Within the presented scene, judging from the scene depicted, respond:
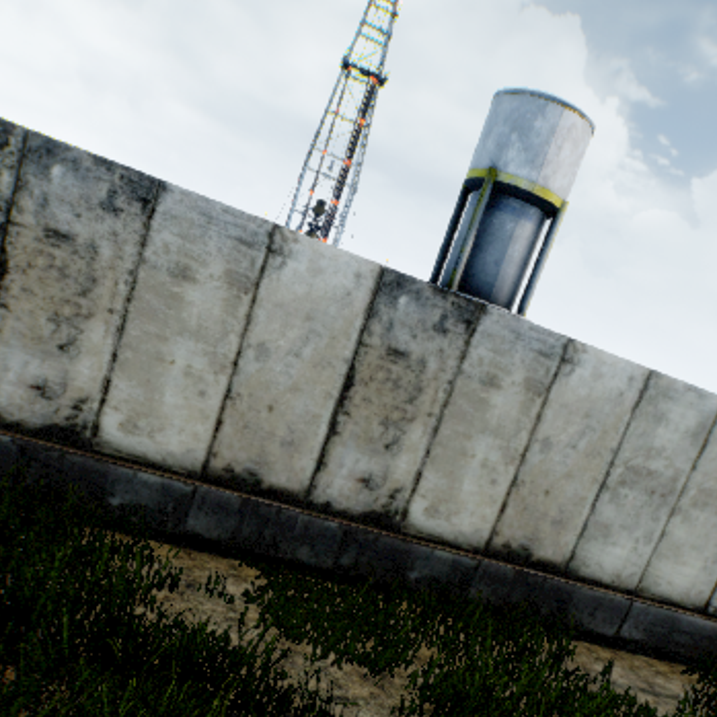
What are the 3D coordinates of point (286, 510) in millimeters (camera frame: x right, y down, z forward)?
(-849, 1830, 7666)

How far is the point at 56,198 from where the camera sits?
6.95 meters

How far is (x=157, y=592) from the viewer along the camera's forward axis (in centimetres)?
633

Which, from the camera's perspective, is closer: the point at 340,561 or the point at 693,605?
the point at 340,561

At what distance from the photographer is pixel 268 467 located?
25.0 ft

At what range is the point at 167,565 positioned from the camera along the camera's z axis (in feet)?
20.8

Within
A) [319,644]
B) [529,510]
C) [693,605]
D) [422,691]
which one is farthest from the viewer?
[693,605]

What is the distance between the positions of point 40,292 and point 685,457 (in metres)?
7.97

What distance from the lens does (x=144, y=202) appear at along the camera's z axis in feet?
23.2

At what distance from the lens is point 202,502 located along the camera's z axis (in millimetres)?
7492

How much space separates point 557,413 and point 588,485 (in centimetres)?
111

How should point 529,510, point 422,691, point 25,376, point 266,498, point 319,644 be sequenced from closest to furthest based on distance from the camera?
1. point 422,691
2. point 319,644
3. point 25,376
4. point 266,498
5. point 529,510

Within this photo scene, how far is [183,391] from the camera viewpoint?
7.35m

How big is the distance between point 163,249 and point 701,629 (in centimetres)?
880

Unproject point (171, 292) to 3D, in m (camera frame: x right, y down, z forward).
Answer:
(-1.95, -0.64, 7.22)

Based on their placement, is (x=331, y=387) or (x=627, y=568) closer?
(x=331, y=387)

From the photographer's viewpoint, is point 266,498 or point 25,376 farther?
point 266,498

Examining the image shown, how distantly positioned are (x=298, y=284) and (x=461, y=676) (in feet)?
14.7

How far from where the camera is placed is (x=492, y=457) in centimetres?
805

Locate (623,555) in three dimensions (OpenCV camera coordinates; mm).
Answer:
(3640, 2706, 8552)

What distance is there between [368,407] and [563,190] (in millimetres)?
21310

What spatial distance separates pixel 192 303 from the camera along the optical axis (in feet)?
23.8

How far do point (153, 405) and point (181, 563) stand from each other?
1779mm
